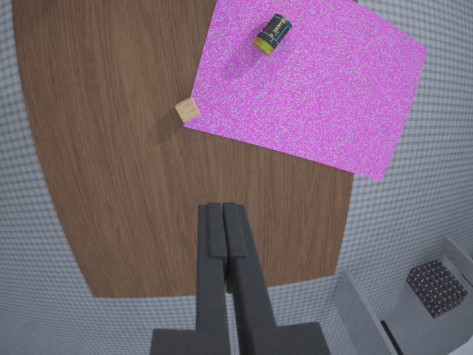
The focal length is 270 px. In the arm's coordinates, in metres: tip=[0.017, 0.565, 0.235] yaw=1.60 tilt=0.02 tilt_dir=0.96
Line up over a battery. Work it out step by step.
Battery: pixel (272, 34)
Where the gripper would land: (204, 110)
Error right in the image: about 0.094 m
Error up in the image: about 0.123 m
Image right, in the arm's axes = (cos(yaw), sin(yaw)) = (cos(1.60), sin(1.60)) = (-0.029, 1.000)
Image up, in the arm's axes = (-sin(yaw), cos(yaw)) = (-1.000, -0.029)
Move = error right * image right + error up * image up = 0.094 * (-0.029, 1.000) + 0.123 * (-1.000, -0.029) = (-0.126, 0.090) m
New position = tip + move = (0.017, 0.565) + (-0.126, 0.090) = (-0.109, 0.655) m
Length of the move = sqrt((-0.126)^2 + 0.090^2) = 0.155 m
Lined up before moving (within 0.02 m)? 0.155 >= 0.02, so no
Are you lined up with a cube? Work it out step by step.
Cube: pixel (188, 109)
Where the gripper would land: (204, 110)
Error right in the image: about -0.026 m
Error up in the image: about 0.006 m
Image right, in the arm's axes = (cos(yaw), sin(yaw)) = (cos(1.60), sin(1.60)) = (-0.029, 1.000)
Image up, in the arm's axes = (-sin(yaw), cos(yaw)) = (-1.000, -0.029)
Move = error right * image right + error up * image up = -0.026 * (-0.029, 1.000) + 0.006 * (-1.000, -0.029) = (-0.005, -0.026) m
New position = tip + move = (0.017, 0.565) + (-0.005, -0.026) = (0.012, 0.539) m
Length of the move = sqrt((-0.005)^2 + (-0.026)^2) = 0.026 m
Lined up (within 0.02 m)? 0.026 >= 0.02, so no
